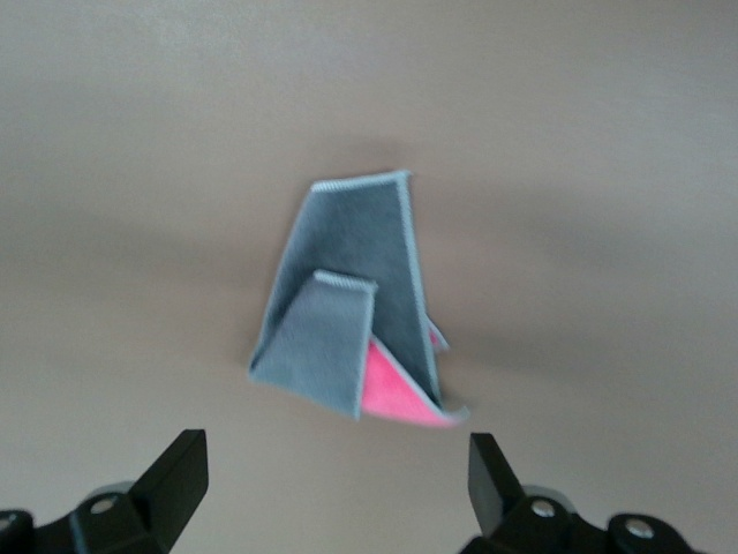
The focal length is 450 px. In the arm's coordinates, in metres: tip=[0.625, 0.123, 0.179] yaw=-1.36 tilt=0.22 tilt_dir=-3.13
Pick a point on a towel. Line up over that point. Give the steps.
Towel: pixel (349, 339)
Going straight down, the gripper lands at: (363, 291)
Error right in the picture ≈ -0.010 m
Error up in the picture ≈ -0.037 m
Picture right, in the arm's axes = (cos(yaw), sin(yaw)) = (cos(-1.36), sin(-1.36)) = (0.209, -0.978)
Picture up, in the arm's axes = (-sin(yaw), cos(yaw)) = (0.978, 0.209)
Move = error right * picture right + error up * picture up = -0.010 * (0.209, -0.978) + (-0.037) * (0.978, 0.209) = (-0.038, 0.002) m
New position = tip + move = (0.625, 0.123) + (-0.038, 0.002) = (0.587, 0.125) m
Length of the move = sqrt((-0.038)^2 + 0.002^2) = 0.038 m
Lined up to begin with (within 0.02 m)? 0.038 >= 0.02, so no
